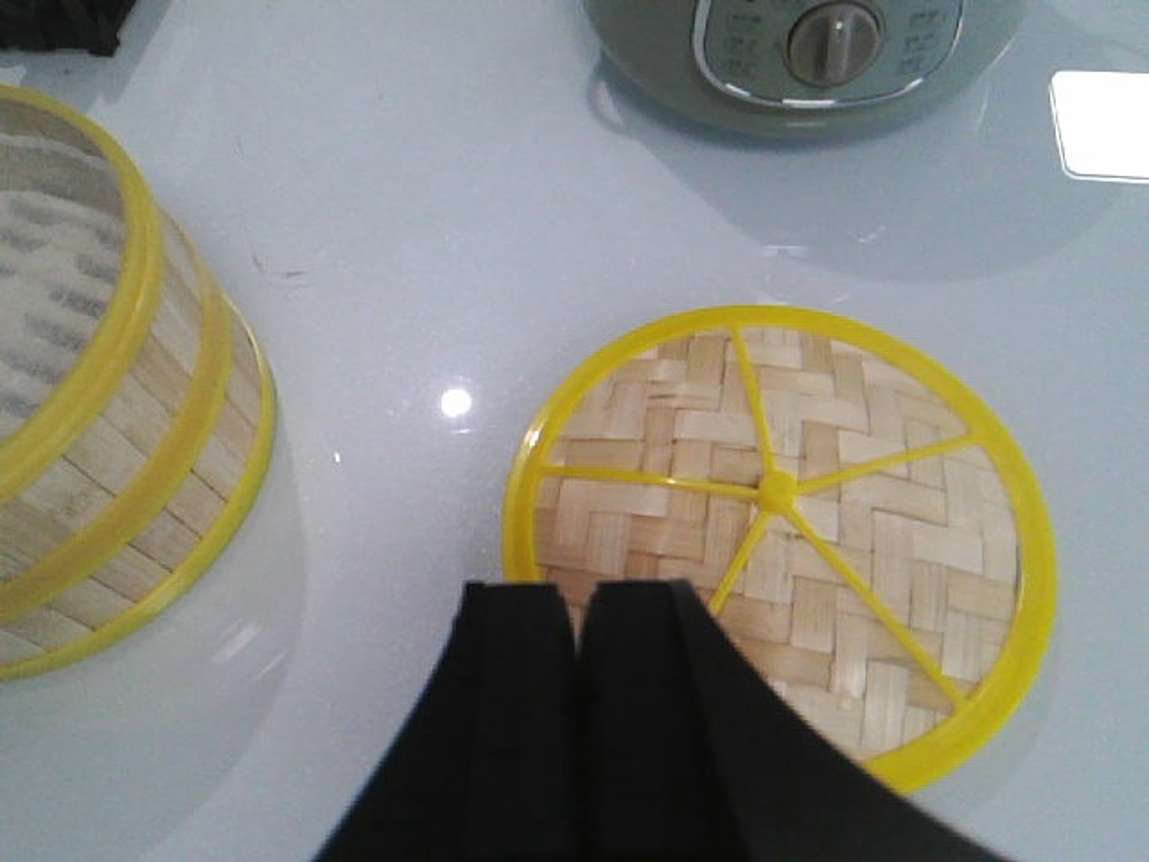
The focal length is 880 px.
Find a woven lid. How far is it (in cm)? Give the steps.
Location: (780, 458)
Endpoints: (560, 389), (1045, 641)
Span in pixels = √((1045 - 560)² + (641 - 389)²) = 547 px
Physical span ≈ 21.6 cm
Distance from the camera = focal length · physical span / span in pixels = 880 · 21.6 / 547 = 34.7 cm
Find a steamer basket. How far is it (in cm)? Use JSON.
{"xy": [137, 399], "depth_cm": 31.4}
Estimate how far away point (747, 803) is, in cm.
7.4
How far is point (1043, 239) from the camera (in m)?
0.448
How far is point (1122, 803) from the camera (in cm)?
32.3
